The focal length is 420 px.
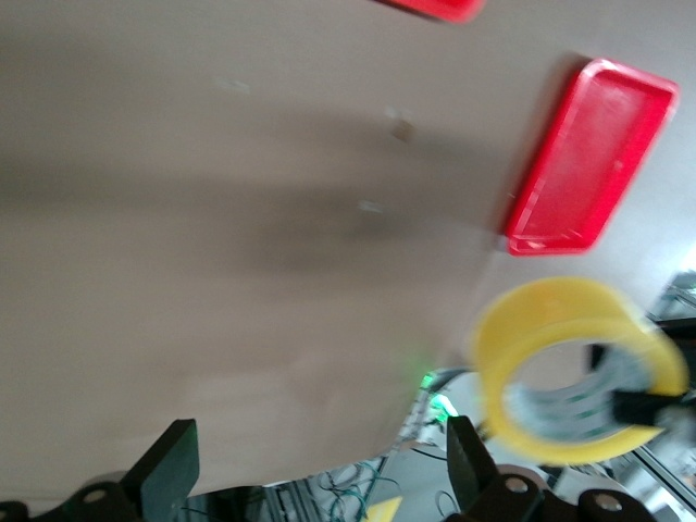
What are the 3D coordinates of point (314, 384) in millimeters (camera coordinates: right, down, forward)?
(-67, 215, 765)

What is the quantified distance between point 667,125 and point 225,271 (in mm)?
874

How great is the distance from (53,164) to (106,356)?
0.854 feet

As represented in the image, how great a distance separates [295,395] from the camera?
0.759 metres

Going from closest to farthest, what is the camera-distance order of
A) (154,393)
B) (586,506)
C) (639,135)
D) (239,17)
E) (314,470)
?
(586,506), (239,17), (154,393), (639,135), (314,470)

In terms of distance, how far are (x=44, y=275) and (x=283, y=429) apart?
0.494 meters

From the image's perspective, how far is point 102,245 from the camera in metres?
0.474

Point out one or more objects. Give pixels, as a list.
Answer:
- tape (575, 371)

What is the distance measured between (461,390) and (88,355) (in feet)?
2.396

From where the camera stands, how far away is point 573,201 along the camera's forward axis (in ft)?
2.648

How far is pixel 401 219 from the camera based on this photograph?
649 millimetres

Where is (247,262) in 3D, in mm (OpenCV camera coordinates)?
(-141, -4, 569)

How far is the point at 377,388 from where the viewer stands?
859 millimetres

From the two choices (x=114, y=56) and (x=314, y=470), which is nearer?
(x=114, y=56)

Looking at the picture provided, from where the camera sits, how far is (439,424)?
1007mm

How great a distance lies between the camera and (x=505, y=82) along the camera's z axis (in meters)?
0.597

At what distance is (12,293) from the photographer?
459 mm

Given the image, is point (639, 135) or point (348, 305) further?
point (639, 135)
